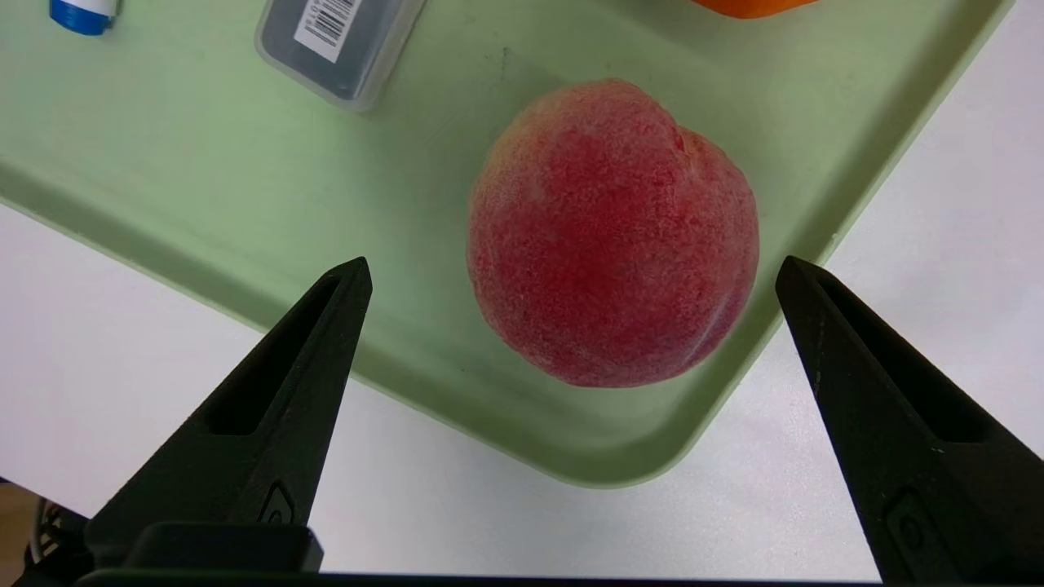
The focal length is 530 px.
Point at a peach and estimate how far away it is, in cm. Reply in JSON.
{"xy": [614, 218], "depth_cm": 9.9}
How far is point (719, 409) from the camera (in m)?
0.175
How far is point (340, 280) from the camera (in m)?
0.116
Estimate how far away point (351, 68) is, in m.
0.149
